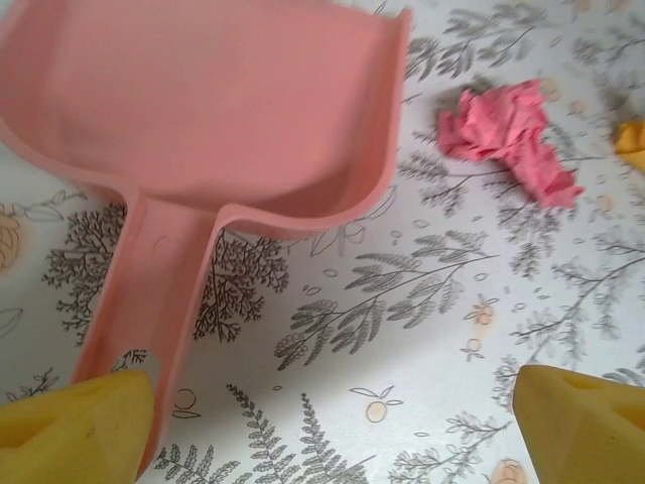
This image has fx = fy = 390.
Input: Where along the depth axis is pixel (x=363, y=323), counting from the camera? Answer in a sentence.
Output: It's roughly 162 mm from the lens.
Input: Identify the one closer to the camera: pixel (x=437, y=24) or pixel (x=275, y=390). Tell me briefly.
Output: Closer: pixel (x=275, y=390)
Input: What depth would a depth sensor at the camera report for pixel (x=81, y=122)? Answer in a sentence.
Output: It's 151 mm away.
